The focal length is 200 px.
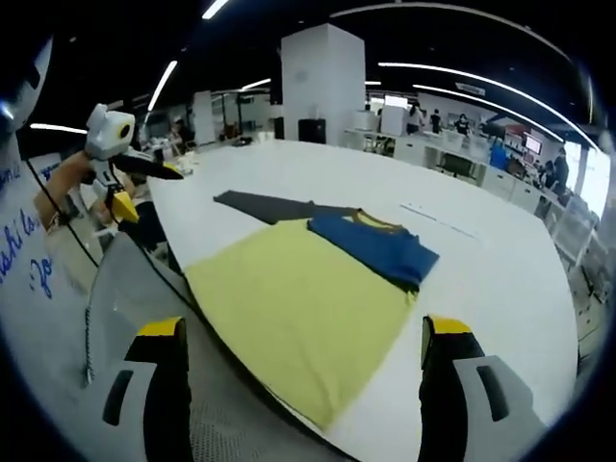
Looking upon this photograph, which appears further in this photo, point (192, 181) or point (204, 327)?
point (192, 181)

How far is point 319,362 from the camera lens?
217 mm

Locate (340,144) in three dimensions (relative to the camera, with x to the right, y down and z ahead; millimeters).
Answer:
(564, -1366, 2960)

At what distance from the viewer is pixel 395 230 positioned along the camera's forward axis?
1.465ft

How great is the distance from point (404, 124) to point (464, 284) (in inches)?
101.12

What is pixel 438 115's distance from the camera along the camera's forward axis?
15.591ft

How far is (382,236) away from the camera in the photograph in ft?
1.410

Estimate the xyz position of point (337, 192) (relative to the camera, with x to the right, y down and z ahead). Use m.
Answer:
(0.108, -0.131, 0.655)

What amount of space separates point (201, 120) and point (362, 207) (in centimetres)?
686.1

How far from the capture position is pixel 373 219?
1.624 ft

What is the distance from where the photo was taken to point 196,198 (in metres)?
0.663

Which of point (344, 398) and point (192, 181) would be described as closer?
point (344, 398)

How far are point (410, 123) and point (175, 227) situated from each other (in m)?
4.718

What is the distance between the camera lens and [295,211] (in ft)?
1.789

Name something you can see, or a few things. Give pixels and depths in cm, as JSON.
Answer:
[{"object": "white pillar", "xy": [322, 82], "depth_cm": 239.0}]

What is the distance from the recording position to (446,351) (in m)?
0.062

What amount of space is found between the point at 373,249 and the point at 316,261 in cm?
12.1

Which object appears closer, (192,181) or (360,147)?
(192,181)
